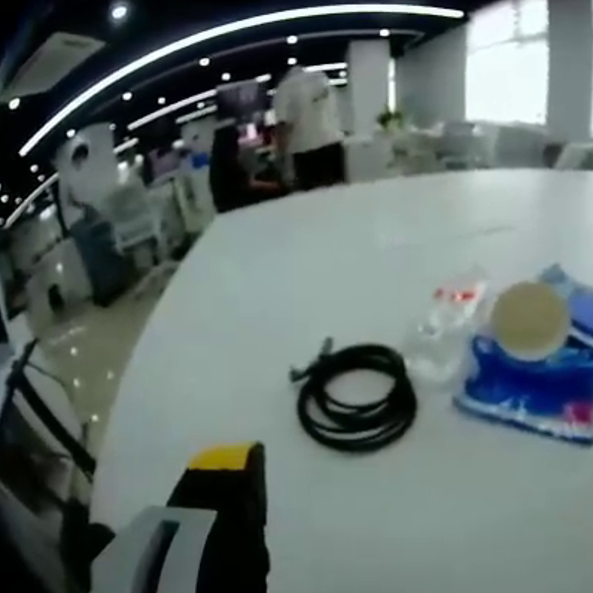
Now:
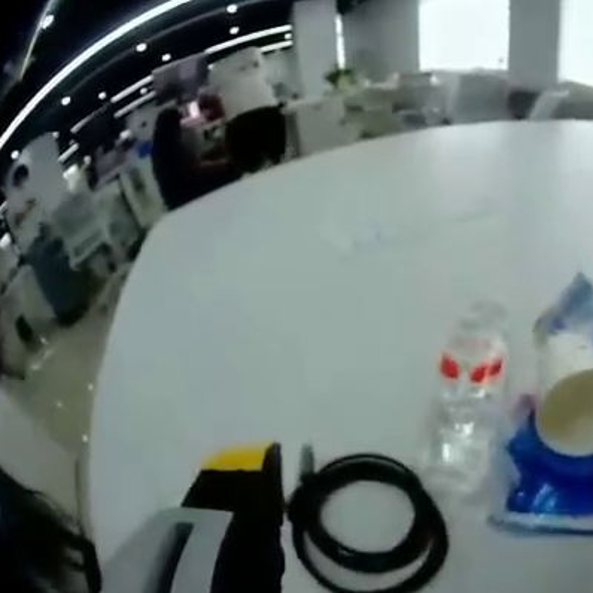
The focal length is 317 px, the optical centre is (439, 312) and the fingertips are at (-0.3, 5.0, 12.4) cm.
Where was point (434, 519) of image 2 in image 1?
[408, 394]
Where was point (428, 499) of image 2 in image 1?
[407, 382]
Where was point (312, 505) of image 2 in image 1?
[320, 379]
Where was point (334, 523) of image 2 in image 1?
[333, 393]
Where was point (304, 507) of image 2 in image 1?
[314, 381]
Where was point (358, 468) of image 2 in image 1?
[360, 360]
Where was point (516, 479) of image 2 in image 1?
[477, 372]
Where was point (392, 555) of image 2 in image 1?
[374, 413]
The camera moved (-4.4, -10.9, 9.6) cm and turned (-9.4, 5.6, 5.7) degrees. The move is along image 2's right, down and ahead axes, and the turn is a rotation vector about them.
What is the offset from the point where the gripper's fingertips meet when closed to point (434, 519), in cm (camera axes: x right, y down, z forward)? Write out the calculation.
Match in image 1: (408, 394)
Lens distortion: too large to triangulate
Depth ≈ 18.2 cm
Right of the camera ≈ -0.4 cm
Down from the camera ≈ 14.0 cm
From the fingertips = (right, down, depth) − fingertips = (-0.4, 14.0, 18.2) − (-0.3, 5.0, 12.4) = (-0.1, 9.0, 5.8) cm
If I closed now, would that point be between the fingertips? no
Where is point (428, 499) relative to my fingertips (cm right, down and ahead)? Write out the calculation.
Match in image 1: (407, 382)
Lens distortion: too large to triangulate
Depth ≈ 19.2 cm
Right of the camera ≈ -0.8 cm
Down from the camera ≈ 13.0 cm
From the fingertips = (right, down, depth) − fingertips = (-0.8, 13.0, 19.2) − (-0.3, 5.0, 12.4) = (-0.5, 8.0, 6.8) cm
If I closed now, would that point be between the fingertips? no
